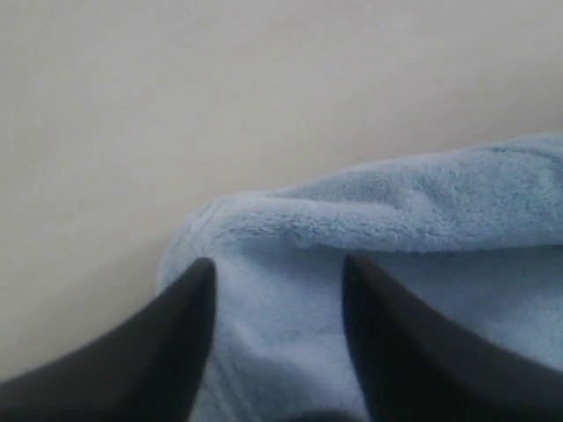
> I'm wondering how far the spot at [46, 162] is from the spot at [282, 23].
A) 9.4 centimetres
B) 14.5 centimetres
B
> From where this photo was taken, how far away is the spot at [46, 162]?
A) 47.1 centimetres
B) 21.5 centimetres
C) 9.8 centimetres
B
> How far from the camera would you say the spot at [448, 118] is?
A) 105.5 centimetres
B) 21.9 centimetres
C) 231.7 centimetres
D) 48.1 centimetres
B
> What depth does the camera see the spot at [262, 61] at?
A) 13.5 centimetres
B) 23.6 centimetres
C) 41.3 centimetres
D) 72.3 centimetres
B
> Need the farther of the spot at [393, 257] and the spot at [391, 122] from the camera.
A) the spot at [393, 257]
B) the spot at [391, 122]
B
